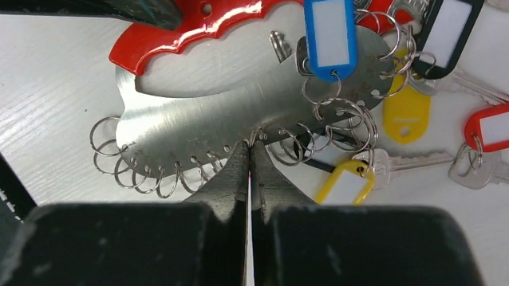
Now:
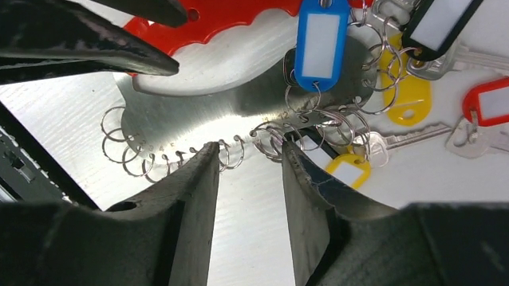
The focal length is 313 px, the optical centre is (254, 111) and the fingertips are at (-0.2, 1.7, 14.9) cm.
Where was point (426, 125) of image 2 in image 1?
[430, 151]
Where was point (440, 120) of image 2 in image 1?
[444, 148]
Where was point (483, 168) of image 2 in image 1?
[487, 200]
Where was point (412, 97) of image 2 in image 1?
[410, 113]
